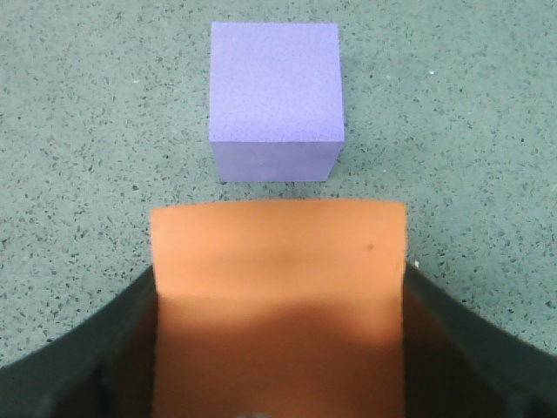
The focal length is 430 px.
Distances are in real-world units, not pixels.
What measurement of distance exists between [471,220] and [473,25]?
0.131 metres

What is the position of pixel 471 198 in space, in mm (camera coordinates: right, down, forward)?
(110, 5, 245)

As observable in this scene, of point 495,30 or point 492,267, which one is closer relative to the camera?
point 492,267

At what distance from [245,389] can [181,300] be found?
2.4cm

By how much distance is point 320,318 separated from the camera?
0.322 ft

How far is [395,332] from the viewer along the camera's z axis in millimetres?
99

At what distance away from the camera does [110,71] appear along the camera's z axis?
0.262m

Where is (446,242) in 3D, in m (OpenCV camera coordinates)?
(0.092, 0.029, 0.237)

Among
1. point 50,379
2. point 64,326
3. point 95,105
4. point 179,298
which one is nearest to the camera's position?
point 50,379

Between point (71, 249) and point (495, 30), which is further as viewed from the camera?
point (495, 30)

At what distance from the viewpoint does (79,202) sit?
0.781ft

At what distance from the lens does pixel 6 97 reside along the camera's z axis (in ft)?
0.836

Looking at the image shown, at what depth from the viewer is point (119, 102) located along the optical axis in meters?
0.256

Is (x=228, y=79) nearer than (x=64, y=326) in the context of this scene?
Yes

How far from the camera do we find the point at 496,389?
64mm

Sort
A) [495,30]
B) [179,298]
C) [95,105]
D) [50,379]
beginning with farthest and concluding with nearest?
[495,30] → [95,105] → [179,298] → [50,379]

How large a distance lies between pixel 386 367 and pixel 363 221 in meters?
0.034

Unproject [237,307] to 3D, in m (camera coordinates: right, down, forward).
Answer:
(-0.010, 0.027, 0.097)

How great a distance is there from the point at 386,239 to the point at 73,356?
0.068 meters

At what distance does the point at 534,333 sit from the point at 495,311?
0.072 ft

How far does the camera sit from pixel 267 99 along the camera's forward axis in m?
0.193

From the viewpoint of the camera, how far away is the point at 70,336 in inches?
3.06

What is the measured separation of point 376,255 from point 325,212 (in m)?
0.016
